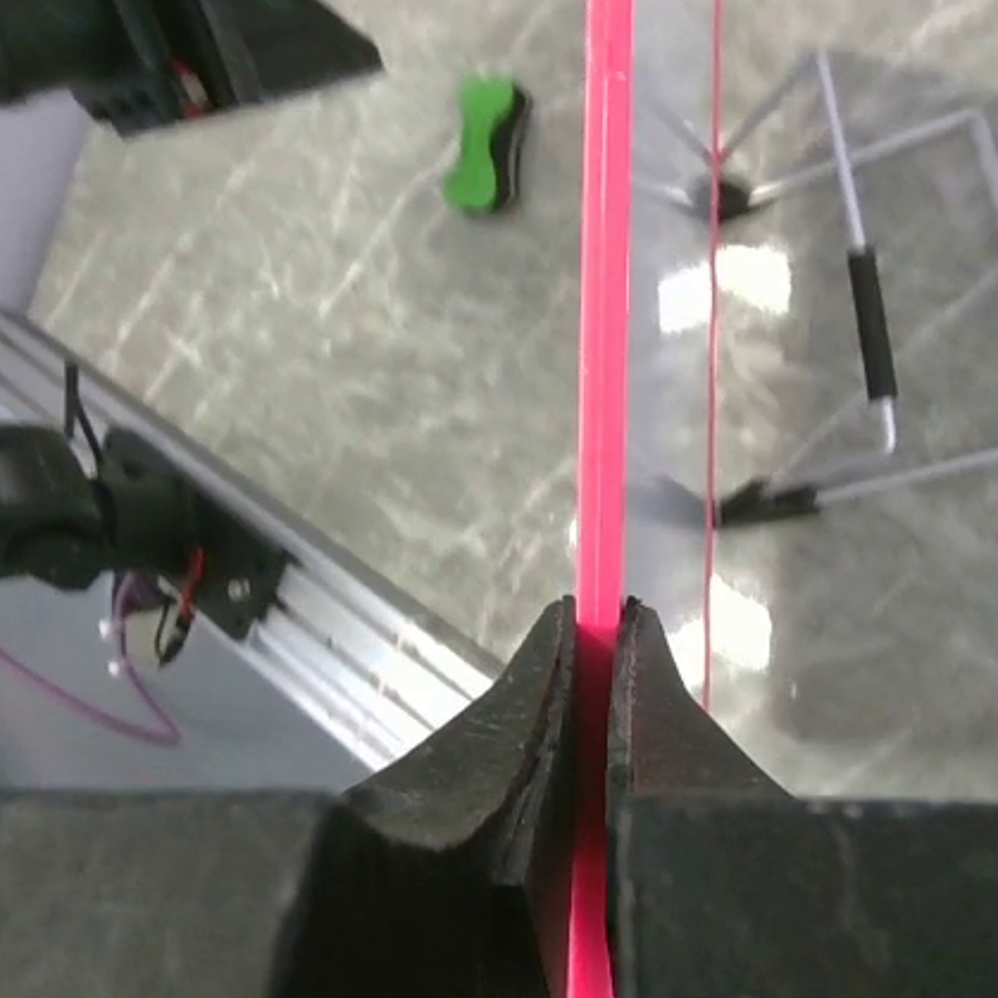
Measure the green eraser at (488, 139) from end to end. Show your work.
Real size ≈ 7.6 cm
Edges: (477, 213), (498, 76)
Apparent size = √((498 − 477)² + (213 − 76)²) = 139 px
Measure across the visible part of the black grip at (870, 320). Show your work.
Real size ≈ 6.9 cm
Edges: (860, 250), (883, 398)
Apparent size = √((883 − 860)² + (398 − 250)²) = 150 px
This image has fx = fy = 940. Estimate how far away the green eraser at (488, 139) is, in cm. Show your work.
Distance = focal length × real size / apparent size = 940 × 7.6 / 139 = 51.4 cm
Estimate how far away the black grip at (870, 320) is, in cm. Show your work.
Distance = focal length × real size / apparent size = 940 × 6.9 / 150 = 43.2 cm
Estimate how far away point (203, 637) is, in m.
0.62
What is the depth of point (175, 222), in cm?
66.2
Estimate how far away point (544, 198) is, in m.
0.51
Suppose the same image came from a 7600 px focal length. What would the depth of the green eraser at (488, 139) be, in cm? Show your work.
Distance = focal length × real size / apparent size = 7600 × 7.6 / 139 = 415.5 cm
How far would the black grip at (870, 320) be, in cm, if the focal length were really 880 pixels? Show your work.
Distance = focal length × real size / apparent size = 880 × 6.9 / 150 = 40.5 cm
